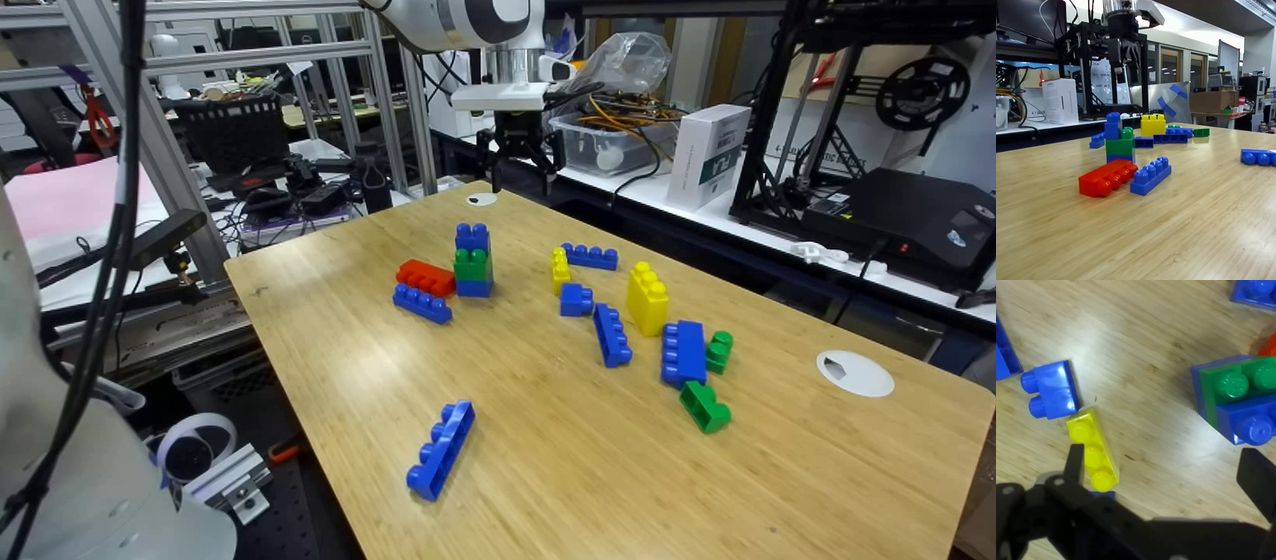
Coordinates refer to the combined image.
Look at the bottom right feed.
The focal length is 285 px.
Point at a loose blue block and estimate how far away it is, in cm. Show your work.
Position in the image: (1054, 388)
Endpoints: (1044, 365), (1058, 418)
Size in the image = √((1058 - 1044)² + (418 - 365)²) = 55 px
Actual size ≈ 6.4 cm
Distance = focal length × actual size / size in the image = 285 × 6.4 / 55 = 33.2 cm
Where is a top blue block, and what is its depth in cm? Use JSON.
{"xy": [1264, 414], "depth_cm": 24.4}
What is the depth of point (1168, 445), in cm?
38.2
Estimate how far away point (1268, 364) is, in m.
0.262
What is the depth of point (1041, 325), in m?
0.345
